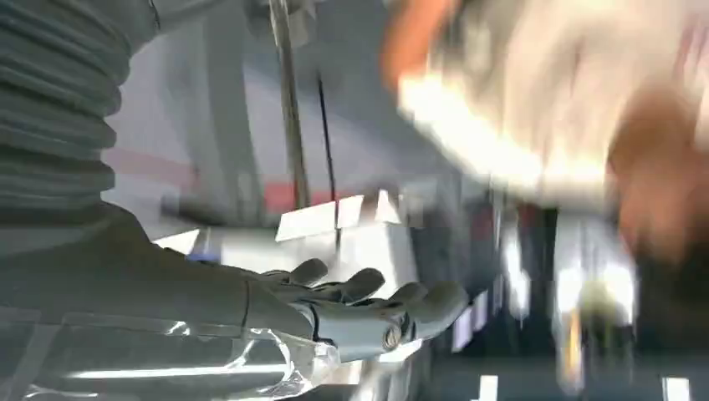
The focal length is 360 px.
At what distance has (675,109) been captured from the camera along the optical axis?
0.576m

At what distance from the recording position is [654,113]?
58.9 cm

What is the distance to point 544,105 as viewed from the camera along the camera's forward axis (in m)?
0.630

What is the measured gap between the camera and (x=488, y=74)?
0.637 metres

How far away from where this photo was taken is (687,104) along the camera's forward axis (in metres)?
0.572

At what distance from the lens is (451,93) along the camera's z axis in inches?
25.51

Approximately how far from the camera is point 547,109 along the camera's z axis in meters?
0.631

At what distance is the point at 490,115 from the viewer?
0.645 metres
